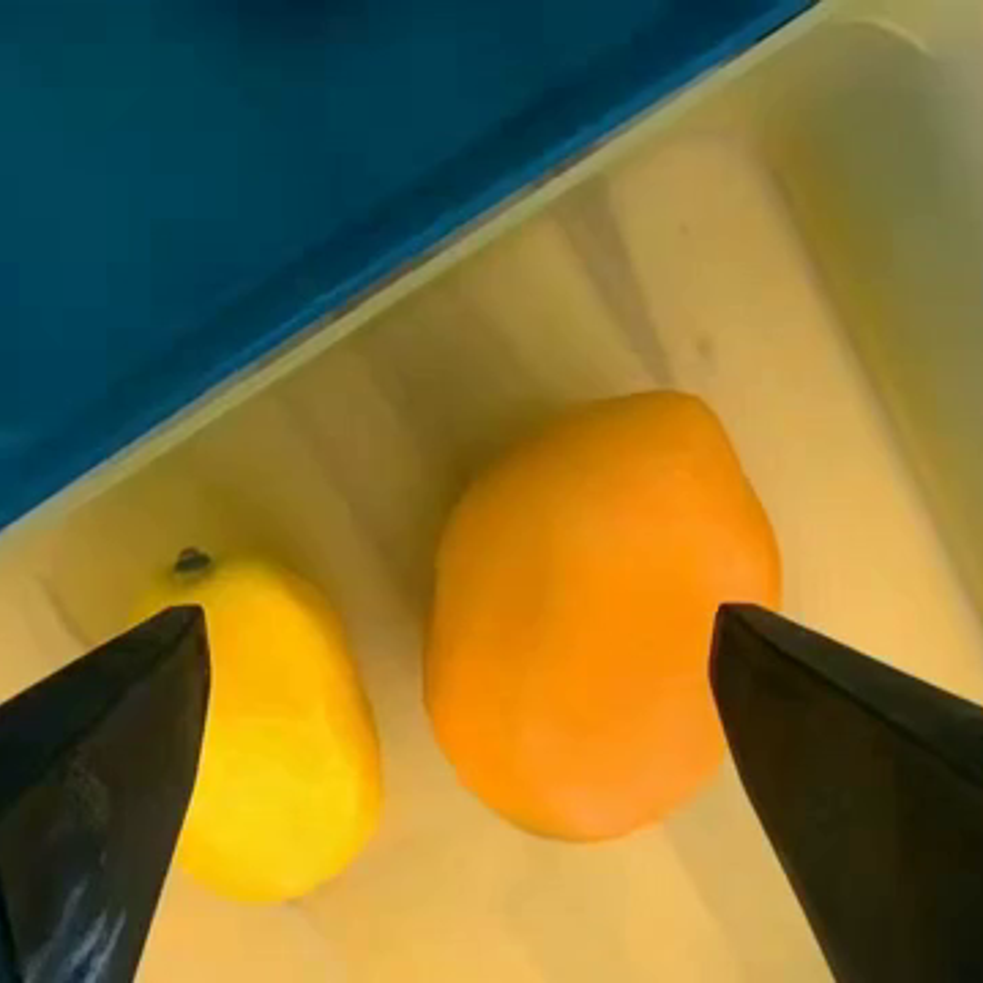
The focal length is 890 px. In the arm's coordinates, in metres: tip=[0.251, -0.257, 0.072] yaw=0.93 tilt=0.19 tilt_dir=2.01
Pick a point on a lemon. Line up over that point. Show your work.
Lemon: at (266, 744)
Where the gripper would land: (432, 581)
Offset right in the picture ≈ -0.027 m
Offset up in the picture ≈ -0.028 m
Picture right, in the arm's axes = (cos(yaw), sin(yaw)) = (cos(0.93), sin(0.93)) = (0.598, 0.802)
Picture up, in the arm's axes = (-sin(yaw), cos(yaw)) = (-0.802, 0.598)
Move = offset right × picture right + offset up × picture up = -0.027 × (0.598, 0.802) + (-0.028) × (-0.802, 0.598) = (0.006, -0.038) m
Target = tip + move = (0.251, -0.257) + (0.006, -0.038) = (0.257, -0.295) m
Length of the move = √(0.006² + (-0.038)²) = 0.038 m
Lined up before moving (within 0.02 m)? 0.038 ≥ 0.02, so no
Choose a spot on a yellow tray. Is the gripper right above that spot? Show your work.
Yellow tray: at (916, 326)
Where the gripper would land: (432, 581)
Offset right in the picture ≈ 0.095 m
Offset up in the picture ≈ 0.040 m
Picture right, in the arm's axes = (cos(yaw), sin(yaw)) = (cos(0.93), sin(0.93)) = (0.598, 0.802)
Picture up, in the arm's axes = (-sin(yaw), cos(yaw)) = (-0.802, 0.598)
Move = offset right × picture right + offset up × picture up = 0.095 × (0.598, 0.802) + 0.040 × (-0.802, 0.598) = (0.025, 0.100) m
Target = tip + move = (0.251, -0.257) + (0.025, 0.100) = (0.276, -0.157) m
Length of the move = √(0.025² + 0.100²) = 0.103 m
Lined up (within 0.02 m)? 0.103 ≥ 0.02, so no
